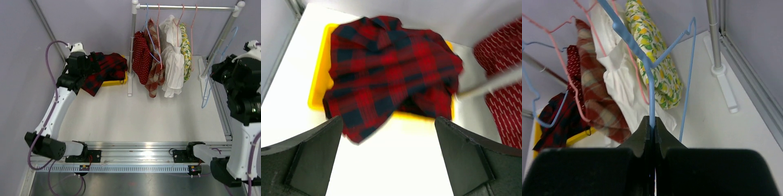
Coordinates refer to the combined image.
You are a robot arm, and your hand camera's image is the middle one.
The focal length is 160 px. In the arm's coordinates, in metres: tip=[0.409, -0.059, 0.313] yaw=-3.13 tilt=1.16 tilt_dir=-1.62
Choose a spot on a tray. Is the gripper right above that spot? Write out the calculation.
Tray: pixel (317, 83)
Spot straight below the gripper: (374, 136)
Error right in the image ≈ -0.153 m
Error up in the image ≈ 0.125 m
Image right, in the arm's axes = (cos(yaw), sin(yaw)) = (cos(-3.13), sin(-3.13)) = (-1.000, -0.012)
Image up, in the arm's axes = (-sin(yaw), cos(yaw)) = (0.012, -1.000)
Move = error right · image right + error up · image up = -0.153 · (-1.000, -0.012) + 0.125 · (0.012, -1.000) = (0.154, -0.123) m
Target = tip + move = (0.409, -0.059) + (0.154, -0.123) = (0.563, -0.182) m
Length of the move = √(0.154² + (-0.123)²) = 0.197 m
Lined up (within 0.02 m)? 0.197 ≥ 0.02, so no
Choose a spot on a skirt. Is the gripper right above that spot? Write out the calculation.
Skirt: pixel (391, 69)
Spot straight below the gripper: (374, 136)
Error right in the image ≈ 0.030 m
Error up in the image ≈ 0.152 m
Image right, in the arm's axes = (cos(yaw), sin(yaw)) = (cos(-3.13), sin(-3.13)) = (-1.000, -0.012)
Image up, in the arm's axes = (-sin(yaw), cos(yaw)) = (0.012, -1.000)
Move = error right · image right + error up · image up = 0.030 · (-1.000, -0.012) + 0.152 · (0.012, -1.000) = (-0.028, -0.152) m
Target = tip + move = (0.409, -0.059) + (-0.028, -0.152) = (0.381, -0.211) m
Length of the move = √((-0.028)² + (-0.152)²) = 0.155 m
Lined up (within 0.02 m)? 0.155 ≥ 0.02, so no
